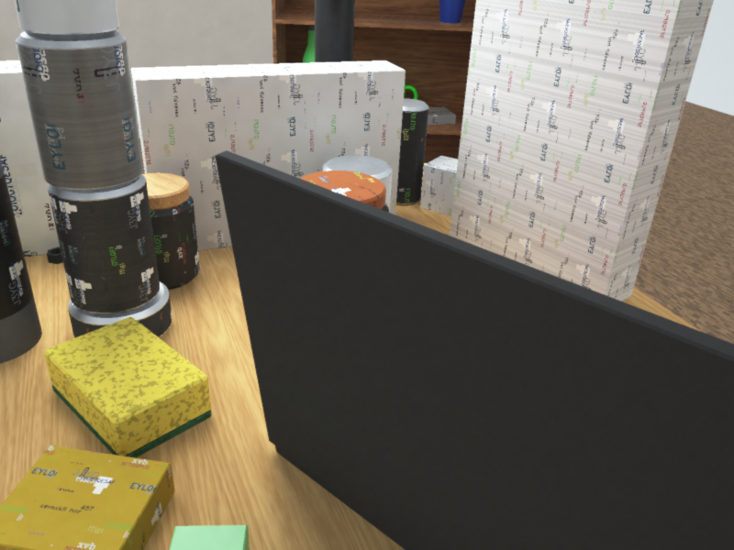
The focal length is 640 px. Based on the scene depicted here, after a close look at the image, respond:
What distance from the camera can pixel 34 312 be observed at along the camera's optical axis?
555 millimetres

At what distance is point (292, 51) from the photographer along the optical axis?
182.1 cm

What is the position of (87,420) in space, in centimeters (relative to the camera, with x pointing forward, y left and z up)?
(46.5, 20.2, -10.5)

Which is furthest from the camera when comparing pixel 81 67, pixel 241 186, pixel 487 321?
pixel 81 67

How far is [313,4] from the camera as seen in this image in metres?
1.762

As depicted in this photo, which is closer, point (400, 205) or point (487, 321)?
point (487, 321)

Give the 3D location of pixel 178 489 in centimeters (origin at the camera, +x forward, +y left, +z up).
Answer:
(42.5, 12.5, -14.2)

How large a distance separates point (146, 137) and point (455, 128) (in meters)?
1.180

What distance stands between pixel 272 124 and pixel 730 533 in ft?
1.908

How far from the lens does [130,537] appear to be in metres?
0.363

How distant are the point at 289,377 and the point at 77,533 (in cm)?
14.5

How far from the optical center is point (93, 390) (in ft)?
1.478

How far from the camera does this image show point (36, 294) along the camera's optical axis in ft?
2.074

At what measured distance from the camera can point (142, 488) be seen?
391mm

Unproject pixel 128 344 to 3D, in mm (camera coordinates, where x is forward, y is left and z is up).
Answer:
(500, 186, -54)

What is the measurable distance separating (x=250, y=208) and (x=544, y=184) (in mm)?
407

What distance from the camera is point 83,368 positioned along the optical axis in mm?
471

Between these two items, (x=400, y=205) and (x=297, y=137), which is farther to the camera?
(x=400, y=205)

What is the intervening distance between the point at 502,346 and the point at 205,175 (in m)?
0.512

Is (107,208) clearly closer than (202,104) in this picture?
Yes

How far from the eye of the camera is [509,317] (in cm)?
24.4

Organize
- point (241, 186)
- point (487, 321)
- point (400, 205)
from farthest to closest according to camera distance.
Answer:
point (400, 205), point (241, 186), point (487, 321)

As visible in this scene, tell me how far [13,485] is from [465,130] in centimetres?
54.4
